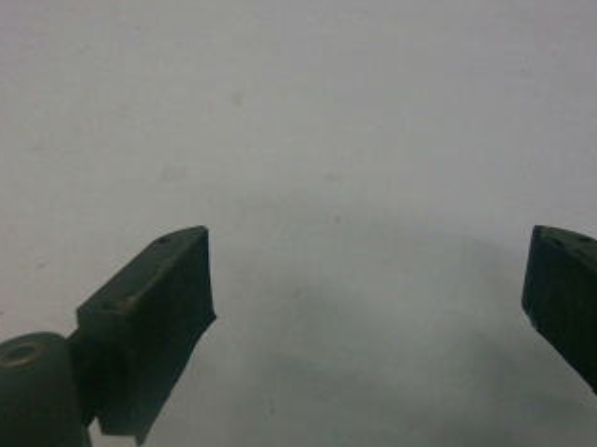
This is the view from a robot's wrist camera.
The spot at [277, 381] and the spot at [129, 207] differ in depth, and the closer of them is the spot at [277, 381].
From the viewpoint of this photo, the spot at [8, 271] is 14.2 cm away.
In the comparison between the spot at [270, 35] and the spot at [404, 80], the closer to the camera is the spot at [404, 80].
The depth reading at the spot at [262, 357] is 11.8 cm.
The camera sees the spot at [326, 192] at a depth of 14.5 cm.
